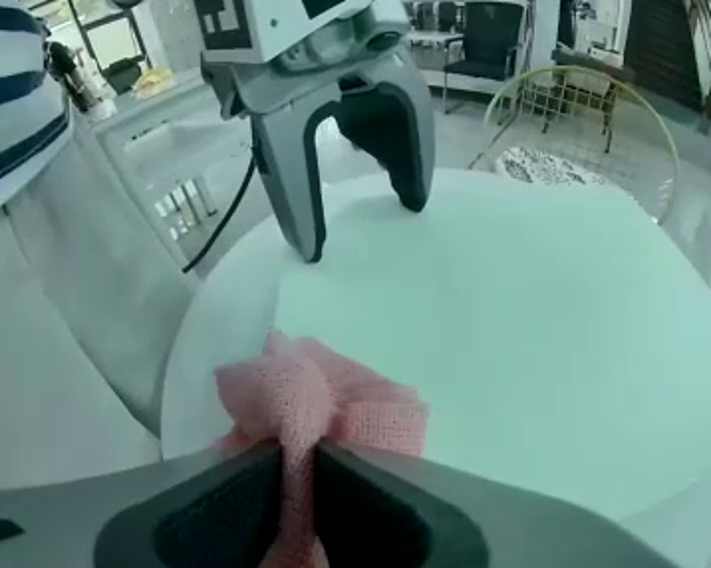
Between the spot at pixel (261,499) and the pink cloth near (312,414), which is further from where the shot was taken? the pink cloth near (312,414)
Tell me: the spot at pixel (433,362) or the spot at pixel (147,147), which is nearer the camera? the spot at pixel (433,362)
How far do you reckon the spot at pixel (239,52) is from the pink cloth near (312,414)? 14.7 cm
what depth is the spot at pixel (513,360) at 14.4 cm
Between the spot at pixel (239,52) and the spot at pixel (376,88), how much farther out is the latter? 6.9 cm
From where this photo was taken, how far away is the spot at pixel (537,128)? 222.9 cm
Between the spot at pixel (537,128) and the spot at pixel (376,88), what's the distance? 281.1 cm
